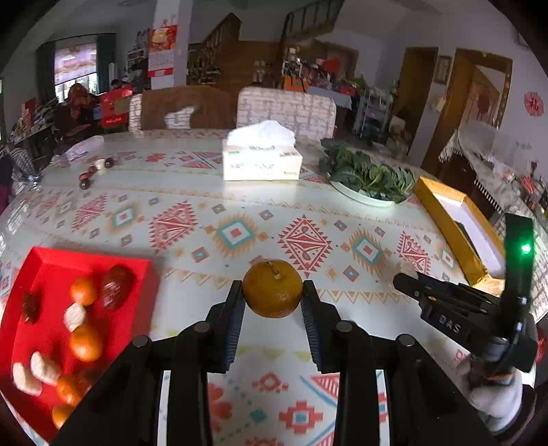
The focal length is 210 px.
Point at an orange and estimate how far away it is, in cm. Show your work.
Location: (271, 285)
Edge pixels: (242, 288), (302, 288)
Size in the image = 302 − 242 = 60 px
True size ≈ 3.2 cm
Distance from the camera = focal length × true size / size in the image = 210 × 3.2 / 60 = 11.2 cm
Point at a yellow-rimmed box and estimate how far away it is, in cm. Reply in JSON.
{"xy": [444, 196], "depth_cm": 45.2}
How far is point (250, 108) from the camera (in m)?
0.743
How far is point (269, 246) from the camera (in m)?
0.265
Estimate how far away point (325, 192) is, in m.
0.377
